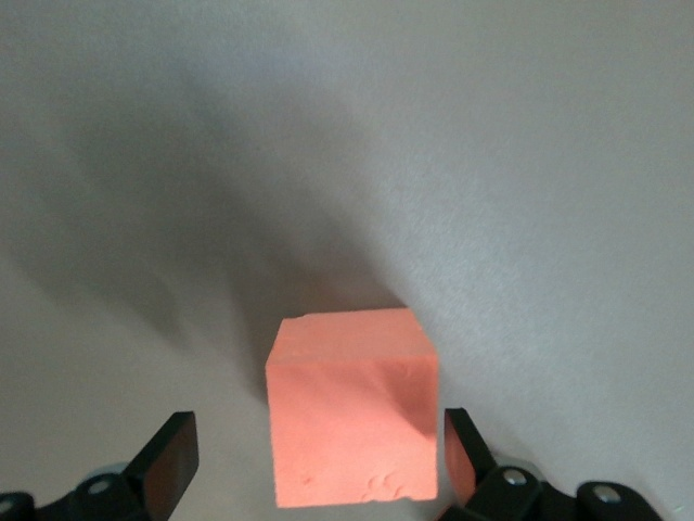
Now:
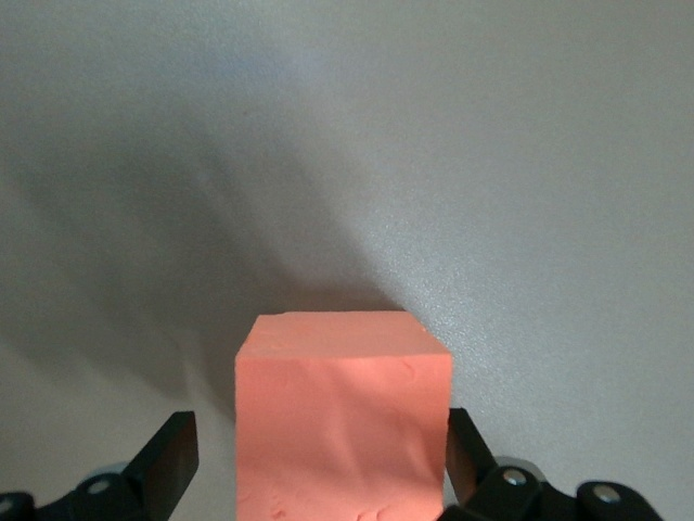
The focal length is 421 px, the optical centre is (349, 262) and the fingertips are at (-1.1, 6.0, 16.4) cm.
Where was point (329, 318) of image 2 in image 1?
[341, 317]
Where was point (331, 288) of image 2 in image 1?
[342, 285]
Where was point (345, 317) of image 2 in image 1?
[354, 318]
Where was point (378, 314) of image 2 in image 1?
[383, 313]
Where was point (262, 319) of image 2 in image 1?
[286, 324]
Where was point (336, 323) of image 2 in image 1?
[347, 323]
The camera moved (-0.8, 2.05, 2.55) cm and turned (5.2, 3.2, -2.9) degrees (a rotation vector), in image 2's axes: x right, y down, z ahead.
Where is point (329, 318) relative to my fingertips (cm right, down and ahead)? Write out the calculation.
In image 1: (341, 317)
Lens distortion: small
With the camera's turn undone = (341, 317) rotated by (-5.2, -3.2, 2.9) degrees = (313, 356)
Disparity in y = 356 − 318 = 38 px
Pixels from centre = 356 − 262 = 94 px
Depth = (focal length × move down − pixels from centre × move ahead) ÷ disparity = (421 × 2.05 − 94 × 2.55) ÷ 38 = (863.05 − 239.7) ÷ 38 = 623.35 ÷ 38 = 16.4 cm
Right of the camera = (x − centre x) × depth ÷ focal length = (329 − 349) × 16.4 ÷ 421 = -0.8 cm
Down from the camera = (y − centre y) × depth ÷ focal length = (318 − 262) × 16.4 ÷ 421 = 2.2 cm
Offset = (right, down, depth) − fingertips = (-0.8, 2.2, 16.4) − (-1.1, 6.0, 16.4) = (0.3, -3.8, 0.0) cm
Between the fingers? no
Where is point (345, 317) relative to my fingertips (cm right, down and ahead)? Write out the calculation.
In image 1: (354, 318)
Lens distortion: small
With the camera's turn undone = (354, 318) rotated by (-5.2, -3.2, 2.9) degrees = (326, 357)
Disparity in y = 357 − 317 = 40 px
Pixels from centre = 357 − 262 = 95 px
Depth = (focal length × move down − pixels from centre × move ahead) ÷ disparity = (421 × 2.05 − 95 × 2.55) ÷ 40 = (863.05 − 242.25) ÷ 40 = 620.8 ÷ 40 = 15.5 cm
Right of the camera = (x − centre x) × depth ÷ focal length = (345 − 349) × 15.5 ÷ 421 = -0.1 cm
Down from the camera = (y − centre y) × depth ÷ focal length = (317 − 262) × 15.5 ÷ 421 = 2.0 cm
Offset = (right, down, depth) − fingertips = (-0.1, 2.0, 15.5) − (-1.1, 6.0, 16.4) = (1.0, -4.0, -0.9) cm
Between the fingers? no
